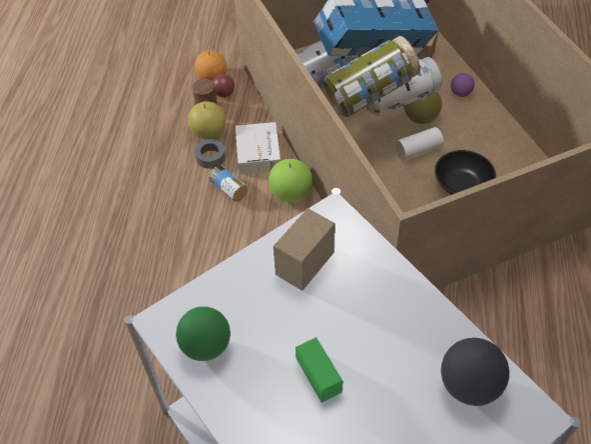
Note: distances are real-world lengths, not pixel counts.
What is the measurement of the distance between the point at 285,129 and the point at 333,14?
22.0 cm

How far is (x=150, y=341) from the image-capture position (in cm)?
81.1

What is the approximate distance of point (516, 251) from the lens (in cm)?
115.7

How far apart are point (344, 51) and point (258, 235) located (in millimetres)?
332

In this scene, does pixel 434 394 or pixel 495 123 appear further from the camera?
pixel 495 123

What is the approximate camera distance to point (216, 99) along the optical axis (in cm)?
136.0

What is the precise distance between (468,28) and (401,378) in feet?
2.71

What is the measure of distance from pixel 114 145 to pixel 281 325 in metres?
0.65

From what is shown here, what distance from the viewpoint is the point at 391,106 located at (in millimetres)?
1244

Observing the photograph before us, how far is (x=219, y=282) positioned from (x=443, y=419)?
0.945ft

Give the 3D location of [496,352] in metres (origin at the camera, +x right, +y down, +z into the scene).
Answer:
(0.195, 0.126, 0.727)

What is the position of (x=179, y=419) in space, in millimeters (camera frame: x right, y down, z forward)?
(-157, 267, 1014)

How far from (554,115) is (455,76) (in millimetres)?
209

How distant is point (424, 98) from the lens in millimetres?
1294

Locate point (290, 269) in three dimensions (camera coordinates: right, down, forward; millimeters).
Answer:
(-6, 52, 826)

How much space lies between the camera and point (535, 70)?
1.24m

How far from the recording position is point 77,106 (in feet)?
4.58

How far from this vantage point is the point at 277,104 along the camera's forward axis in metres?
1.31

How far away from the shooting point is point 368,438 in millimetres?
741
